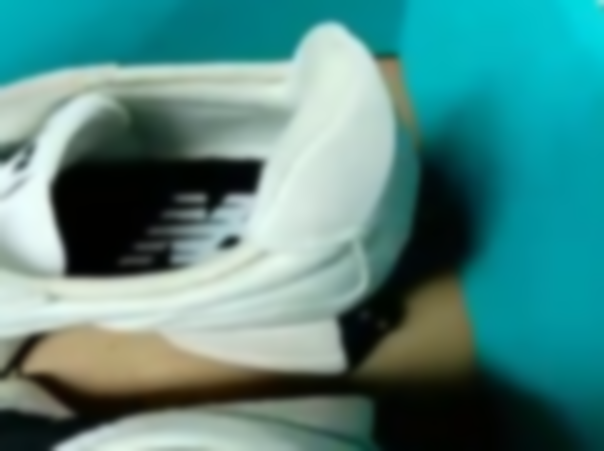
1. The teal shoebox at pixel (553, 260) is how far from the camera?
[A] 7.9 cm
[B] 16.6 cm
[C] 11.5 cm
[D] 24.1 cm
[C]
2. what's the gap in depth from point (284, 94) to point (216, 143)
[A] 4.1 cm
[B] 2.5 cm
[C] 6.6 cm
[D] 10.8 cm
[A]
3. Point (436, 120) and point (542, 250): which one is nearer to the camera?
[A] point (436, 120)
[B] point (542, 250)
[B]
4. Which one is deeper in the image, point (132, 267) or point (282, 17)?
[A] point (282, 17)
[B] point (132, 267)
[A]
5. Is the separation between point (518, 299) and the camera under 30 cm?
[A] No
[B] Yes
[B]
